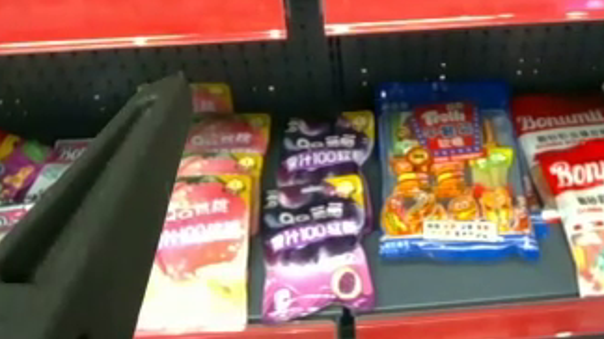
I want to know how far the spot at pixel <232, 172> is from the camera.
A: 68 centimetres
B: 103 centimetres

A: 68 centimetres

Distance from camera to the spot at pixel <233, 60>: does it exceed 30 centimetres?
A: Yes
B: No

A: Yes

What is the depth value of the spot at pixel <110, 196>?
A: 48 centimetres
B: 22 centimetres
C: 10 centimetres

C: 10 centimetres

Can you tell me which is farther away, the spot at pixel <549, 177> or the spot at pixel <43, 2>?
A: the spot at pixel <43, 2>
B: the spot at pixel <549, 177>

B: the spot at pixel <549, 177>

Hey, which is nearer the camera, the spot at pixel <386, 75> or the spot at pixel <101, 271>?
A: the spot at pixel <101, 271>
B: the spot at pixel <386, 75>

A: the spot at pixel <101, 271>

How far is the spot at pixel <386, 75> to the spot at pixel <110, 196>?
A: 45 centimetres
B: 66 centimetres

B: 66 centimetres

